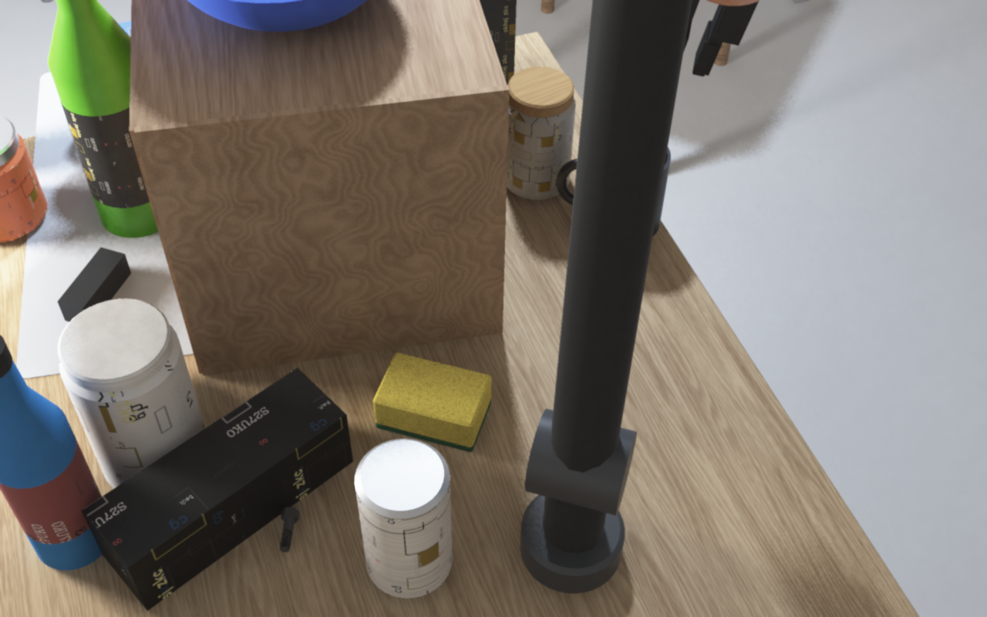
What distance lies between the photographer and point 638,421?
0.987 m

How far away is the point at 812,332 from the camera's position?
72.71 inches

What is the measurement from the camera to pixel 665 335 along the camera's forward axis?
3.449 feet

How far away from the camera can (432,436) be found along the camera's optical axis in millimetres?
962

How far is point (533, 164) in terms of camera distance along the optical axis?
1.124 m

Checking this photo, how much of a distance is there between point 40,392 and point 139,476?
0.629 ft

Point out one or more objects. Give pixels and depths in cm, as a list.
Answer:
- box [220, 487]: 86.1 cm
- sponge [432, 402]: 95.1 cm

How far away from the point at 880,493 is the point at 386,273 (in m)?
0.982

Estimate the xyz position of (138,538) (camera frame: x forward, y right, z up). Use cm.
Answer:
(83.2, -25.4, -16.5)

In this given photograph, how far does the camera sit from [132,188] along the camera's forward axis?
1.078m

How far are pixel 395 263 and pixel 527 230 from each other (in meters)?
0.218

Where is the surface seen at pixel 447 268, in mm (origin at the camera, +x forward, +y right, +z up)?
(972, -38, 34)

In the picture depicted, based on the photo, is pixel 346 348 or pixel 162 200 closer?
pixel 162 200

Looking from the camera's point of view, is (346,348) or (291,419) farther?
(346,348)

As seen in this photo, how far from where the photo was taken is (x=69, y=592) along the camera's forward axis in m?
0.876

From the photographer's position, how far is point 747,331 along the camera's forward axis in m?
1.846

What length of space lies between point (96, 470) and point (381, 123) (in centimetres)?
37.6

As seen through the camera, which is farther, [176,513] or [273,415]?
[273,415]
